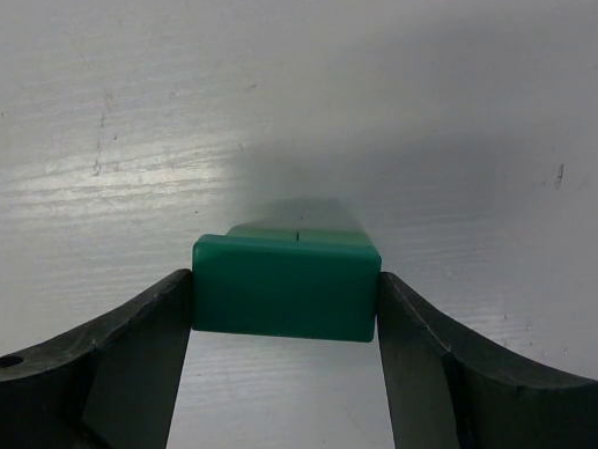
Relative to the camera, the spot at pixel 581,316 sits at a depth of 7.9 inches.
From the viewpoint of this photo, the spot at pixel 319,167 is 7.5 inches away.
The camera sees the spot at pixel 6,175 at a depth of 7.5 inches.
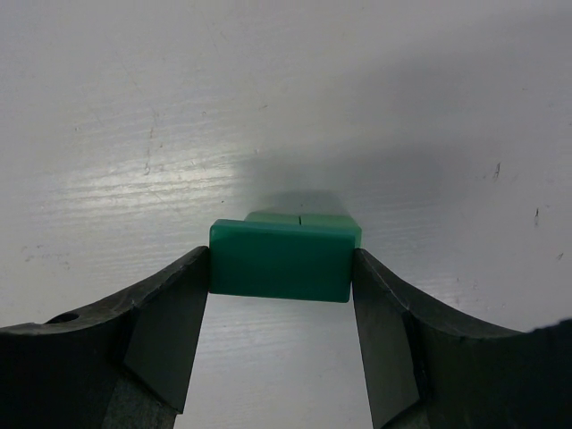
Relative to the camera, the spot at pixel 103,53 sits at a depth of 7.2 inches.
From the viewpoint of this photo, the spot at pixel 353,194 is 7.7 inches away.
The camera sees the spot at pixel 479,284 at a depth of 8.1 inches.
